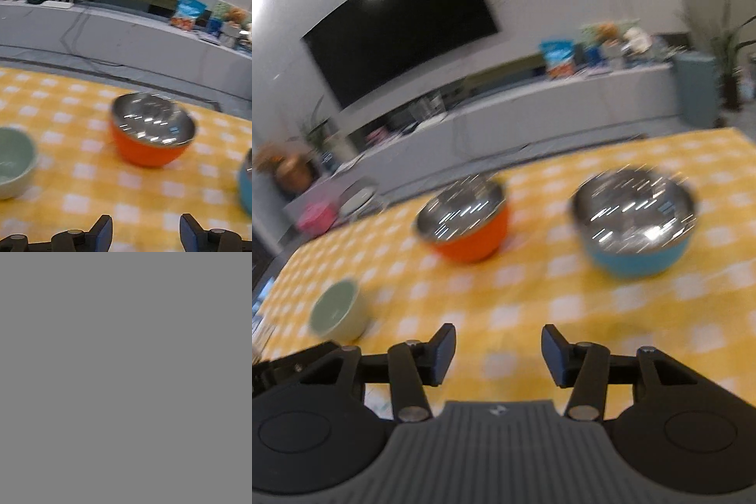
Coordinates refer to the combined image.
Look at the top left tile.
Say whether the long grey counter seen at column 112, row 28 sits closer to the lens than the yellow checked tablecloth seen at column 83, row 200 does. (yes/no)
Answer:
No.
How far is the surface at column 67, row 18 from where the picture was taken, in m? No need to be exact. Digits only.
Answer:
1.5
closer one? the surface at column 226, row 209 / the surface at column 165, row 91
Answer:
surface at column 226, row 209
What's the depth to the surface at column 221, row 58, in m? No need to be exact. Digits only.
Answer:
1.6
